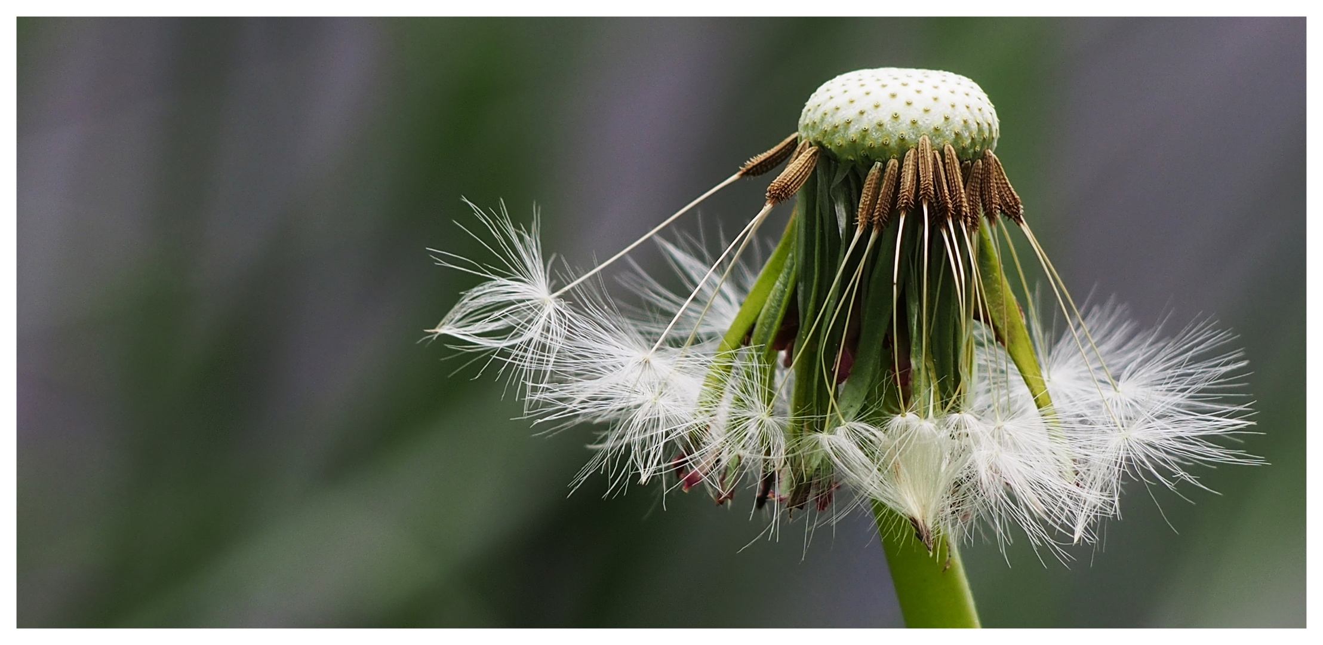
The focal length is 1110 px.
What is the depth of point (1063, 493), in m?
0.054
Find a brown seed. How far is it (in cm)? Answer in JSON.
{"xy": [954, 184], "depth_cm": 4.7}
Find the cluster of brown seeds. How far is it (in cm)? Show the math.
Position in the image: (902, 183)
Endpoints: (741, 167), (1019, 196)
Size in pixels = √((1019 - 741)² + (196 - 167)²) = 280 px
True size ≈ 1.2 cm
Depth = focal length × true size / size in pixels = 1110 × 1.2 / 280 = 4.8 cm
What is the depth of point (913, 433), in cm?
5.2
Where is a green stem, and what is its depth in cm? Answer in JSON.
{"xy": [925, 576], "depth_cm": 5.6}
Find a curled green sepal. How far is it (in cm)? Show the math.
Position in the image: (746, 319)
Endpoints: (701, 407), (797, 208)
Size in pixels = √((797 - 701)² + (407 - 208)²) = 221 px
True size ≈ 1.1 cm
Depth = focal length × true size / size in pixels = 1110 × 1.1 / 221 = 5.5 cm
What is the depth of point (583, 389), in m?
0.058
